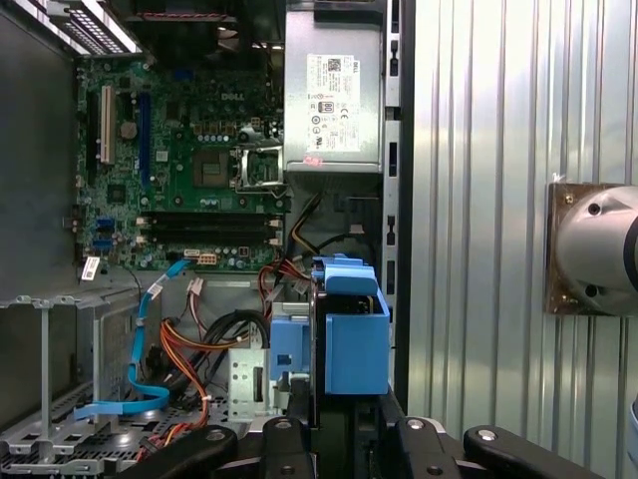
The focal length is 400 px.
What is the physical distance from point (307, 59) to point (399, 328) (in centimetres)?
22.6

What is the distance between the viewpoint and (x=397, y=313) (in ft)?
1.009

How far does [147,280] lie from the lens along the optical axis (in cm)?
46.1

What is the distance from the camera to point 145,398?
39.6 cm

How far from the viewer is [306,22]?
314 millimetres

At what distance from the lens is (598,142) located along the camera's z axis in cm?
47.8

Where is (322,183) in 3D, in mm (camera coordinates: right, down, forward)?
(3, -58, 373)

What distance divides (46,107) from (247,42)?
22.7 centimetres

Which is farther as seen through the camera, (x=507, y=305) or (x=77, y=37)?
(x=507, y=305)

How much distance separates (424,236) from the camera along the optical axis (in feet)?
1.570

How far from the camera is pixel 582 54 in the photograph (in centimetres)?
47.6

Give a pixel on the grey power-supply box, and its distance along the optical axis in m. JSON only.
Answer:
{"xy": [334, 90], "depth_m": 0.315}

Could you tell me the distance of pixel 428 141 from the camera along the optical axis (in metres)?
0.477

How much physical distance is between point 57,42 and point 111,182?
0.503 feet

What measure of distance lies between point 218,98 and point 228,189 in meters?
0.105

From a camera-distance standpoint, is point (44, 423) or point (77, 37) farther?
point (77, 37)

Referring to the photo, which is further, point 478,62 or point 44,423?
point 478,62

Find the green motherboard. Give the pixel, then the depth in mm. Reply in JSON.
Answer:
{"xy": [190, 170], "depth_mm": 455}

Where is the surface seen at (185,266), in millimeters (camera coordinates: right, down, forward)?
(-154, 26, 456)
